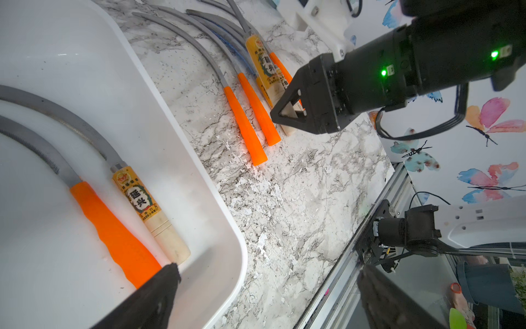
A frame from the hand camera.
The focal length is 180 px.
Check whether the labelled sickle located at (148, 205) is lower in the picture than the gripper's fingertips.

No

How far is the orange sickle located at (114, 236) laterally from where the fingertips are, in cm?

Left: 16.7 cm

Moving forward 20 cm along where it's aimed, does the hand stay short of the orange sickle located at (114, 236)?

No

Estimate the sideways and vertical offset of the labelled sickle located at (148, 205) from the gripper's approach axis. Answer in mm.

Left: 139 mm, then down: 49 mm

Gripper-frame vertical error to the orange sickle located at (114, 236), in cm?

Down: 6.8 cm

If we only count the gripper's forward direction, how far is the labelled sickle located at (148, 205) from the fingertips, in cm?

Around 11.5 cm

